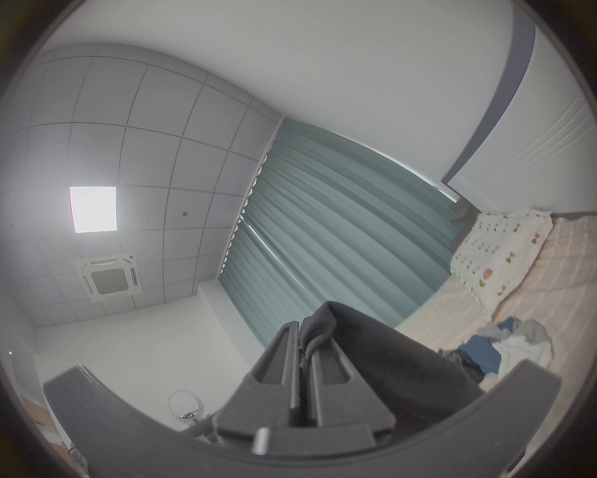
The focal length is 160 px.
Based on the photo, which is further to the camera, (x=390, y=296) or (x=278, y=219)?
(x=278, y=219)

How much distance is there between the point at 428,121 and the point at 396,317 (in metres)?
1.596

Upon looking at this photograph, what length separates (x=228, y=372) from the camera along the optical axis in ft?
7.033

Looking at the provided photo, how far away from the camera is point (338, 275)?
1689 millimetres

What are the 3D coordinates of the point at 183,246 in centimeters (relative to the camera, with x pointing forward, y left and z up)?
(218.0, 177.1, -10.8)

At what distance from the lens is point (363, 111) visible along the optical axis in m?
0.769

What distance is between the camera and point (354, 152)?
147.2 centimetres

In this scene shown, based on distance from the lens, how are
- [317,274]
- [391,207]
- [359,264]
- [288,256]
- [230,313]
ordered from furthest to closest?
[230,313] > [288,256] > [317,274] > [359,264] > [391,207]

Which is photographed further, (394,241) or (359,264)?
(359,264)

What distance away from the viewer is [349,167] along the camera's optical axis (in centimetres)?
152.6

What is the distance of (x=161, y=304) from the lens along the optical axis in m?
2.455

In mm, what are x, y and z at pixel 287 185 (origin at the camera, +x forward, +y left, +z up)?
(1996, 134, 684)

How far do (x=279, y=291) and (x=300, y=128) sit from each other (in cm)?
221.2

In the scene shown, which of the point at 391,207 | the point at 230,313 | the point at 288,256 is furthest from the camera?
the point at 230,313

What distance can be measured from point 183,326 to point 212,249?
159.7 centimetres

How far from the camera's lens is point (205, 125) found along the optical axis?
1.365 m

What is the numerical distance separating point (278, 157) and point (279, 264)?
1466 mm

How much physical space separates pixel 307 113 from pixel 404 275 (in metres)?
1.815

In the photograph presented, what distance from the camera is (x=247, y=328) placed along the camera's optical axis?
2.728 meters

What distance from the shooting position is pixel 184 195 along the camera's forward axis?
5.667 ft

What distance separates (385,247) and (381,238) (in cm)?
9.1

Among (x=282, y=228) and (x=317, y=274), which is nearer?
(x=317, y=274)

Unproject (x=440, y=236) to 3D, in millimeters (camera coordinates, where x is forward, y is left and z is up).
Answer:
(1099, -1224, 26)
